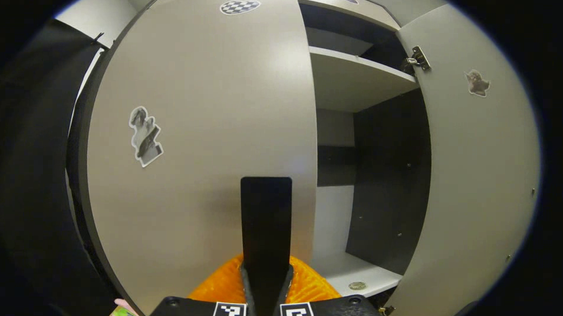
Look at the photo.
Determine the distance from pixel (x=368, y=107) to the dark side wall @ (x=387, y=193). Reply in plain English.
The Euclidean distance from pixel (x=368, y=107) to the dark side wall @ (x=387, y=193) measures 238 millimeters.
Report the point-to-point distance between pixel (x=421, y=196) and pixel (x=418, y=172). Reply in plain English.
Pixel (x=421, y=196) and pixel (x=418, y=172) are 47 millimeters apart.
Taking pixel (x=304, y=220) as the closer one, how much farther is the dark side wall @ (x=387, y=193)? Reply in plain English.
The depth offset of the dark side wall @ (x=387, y=193) relative to pixel (x=304, y=220) is 176 millimeters.
Pixel (x=361, y=230) closer than 200 millimeters to the lens?
No.
Estimate the real-world distance between pixel (x=334, y=245) and pixel (x=404, y=80). Reply in plain English.
The vector from pixel (x=334, y=245) to pixel (x=404, y=80) has a length of 498 millimeters.
Please estimate how far pixel (x=304, y=220) lies from pixel (x=361, y=230). Reply in plain English.
The actual distance between pixel (x=304, y=220) and pixel (x=361, y=230) is close to 348 millimeters.
Identify the one closer to the camera: pixel (x=368, y=107) or pixel (x=421, y=196). Reply in plain English.
Between pixel (x=421, y=196) and pixel (x=368, y=107), the nearer to the camera turns out to be pixel (x=421, y=196).
